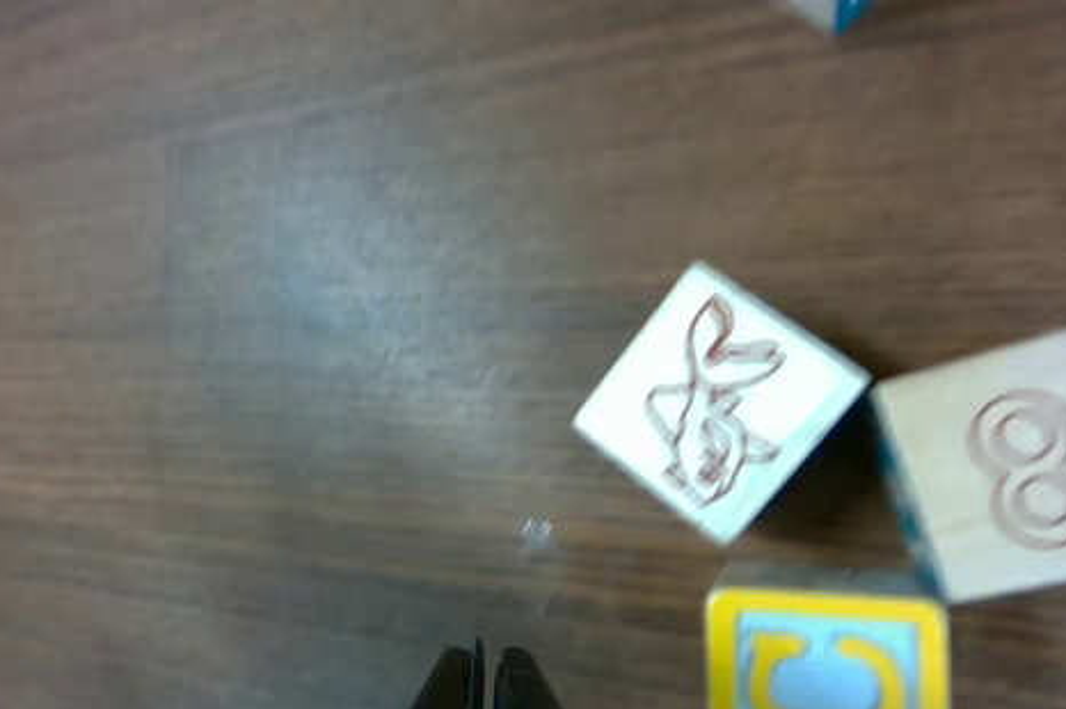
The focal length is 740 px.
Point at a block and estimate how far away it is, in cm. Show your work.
Pixel: (719, 399)
Opposite edges: (650, 487), (784, 319)
Size in the image = sqrt((784 - 650)**2 + (487 - 319)**2) = 215 px
Real size ~ 3.0 cm
Depth = focal length * real size / size in the image = 740 * 3.0 / 215 = 10.3 cm
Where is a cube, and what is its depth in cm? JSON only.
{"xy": [826, 655], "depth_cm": 9.8}
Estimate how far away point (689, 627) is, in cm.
13.3
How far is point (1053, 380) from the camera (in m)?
0.089
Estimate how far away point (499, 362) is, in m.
0.151
